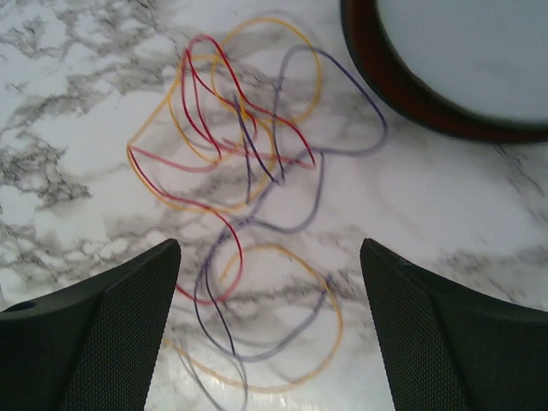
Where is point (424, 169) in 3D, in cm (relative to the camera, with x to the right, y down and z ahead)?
(10.2, -2.6, 22.9)

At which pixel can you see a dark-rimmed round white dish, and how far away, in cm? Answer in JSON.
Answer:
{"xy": [461, 68], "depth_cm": 20.4}

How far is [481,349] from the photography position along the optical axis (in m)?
0.07

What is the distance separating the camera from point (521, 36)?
0.20 meters

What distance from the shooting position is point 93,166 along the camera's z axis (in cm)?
31.6

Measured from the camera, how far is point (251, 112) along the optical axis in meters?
0.27

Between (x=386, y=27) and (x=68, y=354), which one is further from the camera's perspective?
(x=386, y=27)

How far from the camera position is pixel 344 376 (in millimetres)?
242

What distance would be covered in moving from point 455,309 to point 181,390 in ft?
0.90

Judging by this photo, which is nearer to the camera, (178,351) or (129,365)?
(129,365)

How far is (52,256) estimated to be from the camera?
32.8 cm

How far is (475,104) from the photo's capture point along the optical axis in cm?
20.0

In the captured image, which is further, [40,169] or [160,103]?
[40,169]

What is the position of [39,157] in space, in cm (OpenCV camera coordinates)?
(-23.9, -5.1, 33.7)

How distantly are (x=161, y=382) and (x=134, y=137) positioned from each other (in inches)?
8.53

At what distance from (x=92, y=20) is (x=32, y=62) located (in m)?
0.08

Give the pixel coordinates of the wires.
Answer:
(248, 172)

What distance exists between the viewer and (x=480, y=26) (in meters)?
0.20

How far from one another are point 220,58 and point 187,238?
153 mm
